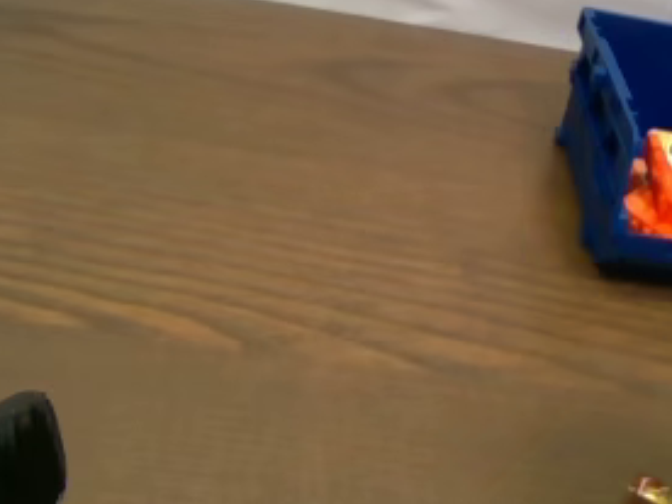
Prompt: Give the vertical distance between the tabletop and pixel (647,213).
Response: 31 mm

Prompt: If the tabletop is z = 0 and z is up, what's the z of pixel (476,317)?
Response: 0 mm

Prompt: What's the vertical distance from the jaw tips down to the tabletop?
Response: 164 mm

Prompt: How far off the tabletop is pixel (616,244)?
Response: 25 mm

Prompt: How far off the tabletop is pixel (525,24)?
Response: 18 mm

